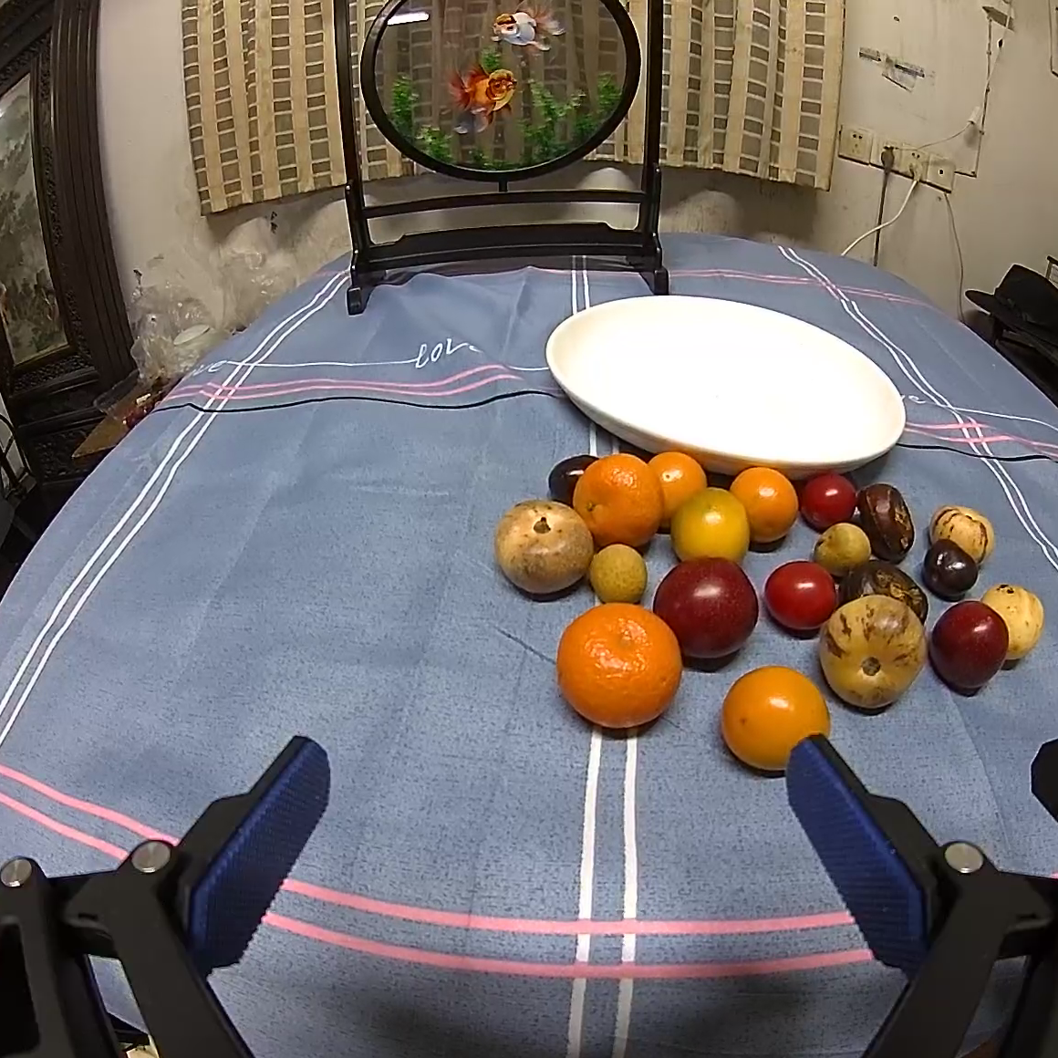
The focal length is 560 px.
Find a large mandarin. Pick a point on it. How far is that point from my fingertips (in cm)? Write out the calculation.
Where the fingertips would meet: pixel (554, 724), depth: about 13.1 cm
Large mandarin: pixel (617, 662), depth: about 18.7 cm
Forward = object depth - fingertip depth = 18.7 - 13.1 = 5.6 cm
Right of the fingertips: about 2.1 cm
Down from the fingertips: about -0.6 cm
Distance = sqrt(forward^2 + right^2 + down^2) = sqrt(5.6^2 + 2.1^2 + (-0.6)^2) = 6.0 cm
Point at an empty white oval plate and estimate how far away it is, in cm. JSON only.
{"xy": [724, 384], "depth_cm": 38.2}
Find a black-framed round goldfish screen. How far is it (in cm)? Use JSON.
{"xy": [502, 138], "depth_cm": 47.5}
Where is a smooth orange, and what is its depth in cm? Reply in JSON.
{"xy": [773, 714], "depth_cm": 17.5}
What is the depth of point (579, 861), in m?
0.164
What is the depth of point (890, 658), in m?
0.185
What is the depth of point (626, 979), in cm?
13.1
